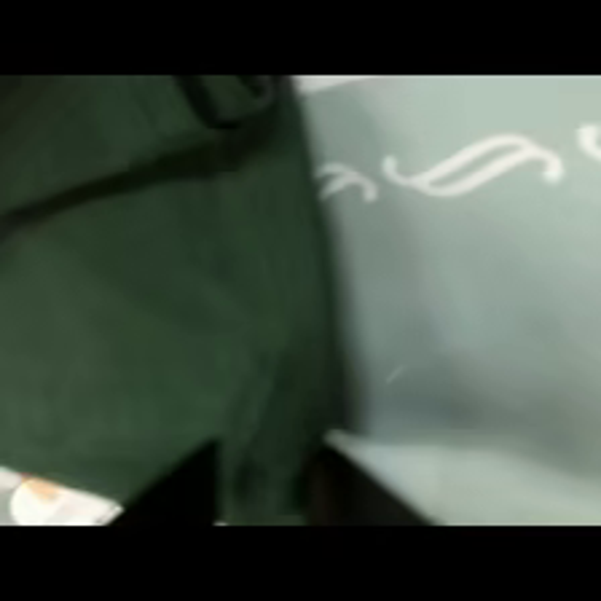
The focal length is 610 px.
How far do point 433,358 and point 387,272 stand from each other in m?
0.024

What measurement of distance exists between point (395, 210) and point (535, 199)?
29 mm

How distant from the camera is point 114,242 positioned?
0.667 feet

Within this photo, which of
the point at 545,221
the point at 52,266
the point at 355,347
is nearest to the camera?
the point at 545,221

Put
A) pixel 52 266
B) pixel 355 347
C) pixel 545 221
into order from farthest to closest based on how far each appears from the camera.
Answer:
pixel 52 266 > pixel 355 347 > pixel 545 221

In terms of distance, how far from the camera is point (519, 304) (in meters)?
0.132

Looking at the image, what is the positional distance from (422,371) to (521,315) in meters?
0.030

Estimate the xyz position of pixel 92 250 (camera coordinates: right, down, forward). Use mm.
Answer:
(-57, -28, 210)

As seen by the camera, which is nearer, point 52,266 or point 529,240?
point 529,240

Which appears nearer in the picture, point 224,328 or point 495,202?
point 495,202

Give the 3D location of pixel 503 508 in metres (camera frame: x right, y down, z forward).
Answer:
(0.064, 0.046, 0.163)

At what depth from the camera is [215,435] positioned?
0.686 feet

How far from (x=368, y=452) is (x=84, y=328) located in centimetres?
11.3

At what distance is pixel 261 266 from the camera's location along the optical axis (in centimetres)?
17.5

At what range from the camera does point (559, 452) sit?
0.477ft

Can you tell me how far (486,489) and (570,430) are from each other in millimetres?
31

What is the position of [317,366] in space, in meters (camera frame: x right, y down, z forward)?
(0.016, 0.009, 0.175)

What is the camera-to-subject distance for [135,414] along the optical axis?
0.744 ft

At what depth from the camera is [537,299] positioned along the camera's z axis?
0.425 feet

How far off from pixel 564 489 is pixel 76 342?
0.167 metres

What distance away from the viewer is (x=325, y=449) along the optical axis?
0.587 ft

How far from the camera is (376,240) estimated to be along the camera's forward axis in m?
0.144
